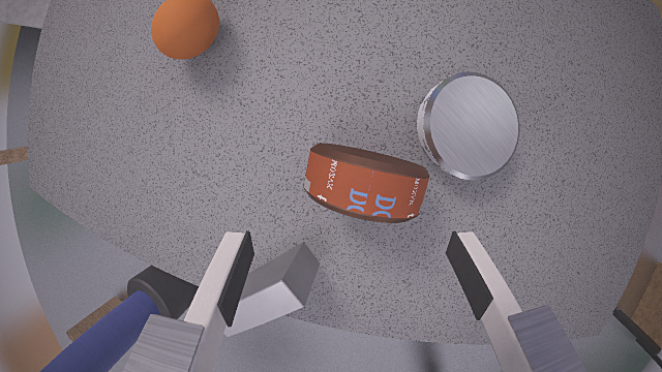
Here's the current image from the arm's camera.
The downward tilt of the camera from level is 76 deg.
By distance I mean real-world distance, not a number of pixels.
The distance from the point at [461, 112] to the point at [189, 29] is 226 mm.
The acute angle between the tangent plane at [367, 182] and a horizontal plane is 2 deg.
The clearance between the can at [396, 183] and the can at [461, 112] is 13 mm.
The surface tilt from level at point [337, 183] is 23 deg.
